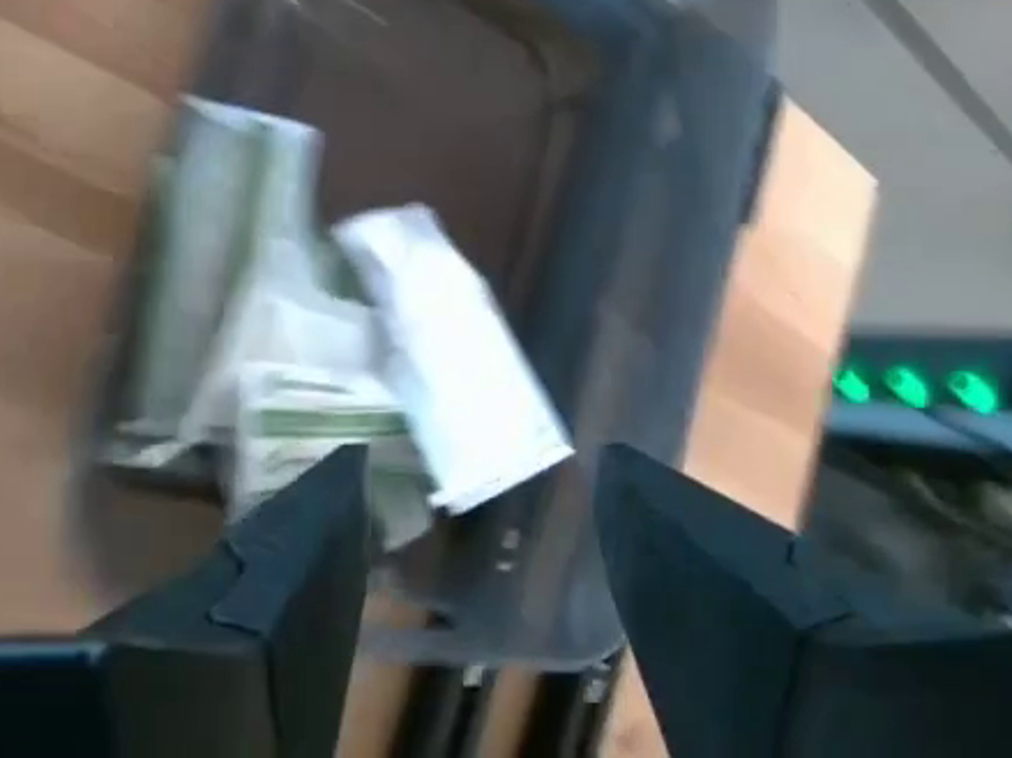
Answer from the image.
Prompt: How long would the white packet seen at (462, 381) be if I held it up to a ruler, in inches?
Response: 3.4 in

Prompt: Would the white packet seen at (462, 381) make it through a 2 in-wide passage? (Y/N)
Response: Y

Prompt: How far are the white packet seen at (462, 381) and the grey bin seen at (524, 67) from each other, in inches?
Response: 4.6 in

